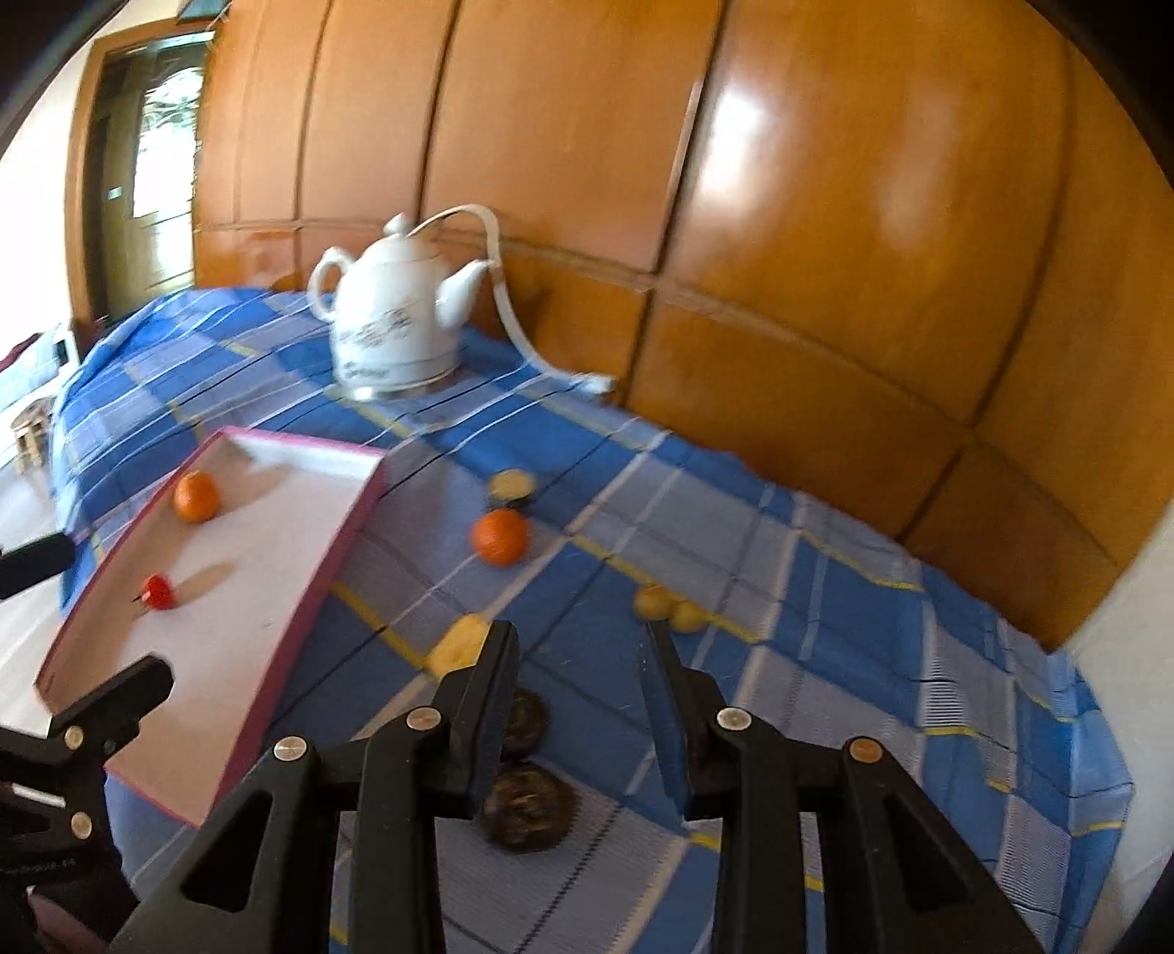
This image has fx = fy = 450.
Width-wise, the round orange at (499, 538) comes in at 0.04 meters.
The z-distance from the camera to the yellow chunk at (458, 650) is 0.23 meters.
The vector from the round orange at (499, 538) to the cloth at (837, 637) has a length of 0.28 meters.
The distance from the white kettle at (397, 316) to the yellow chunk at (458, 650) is 0.34 meters.
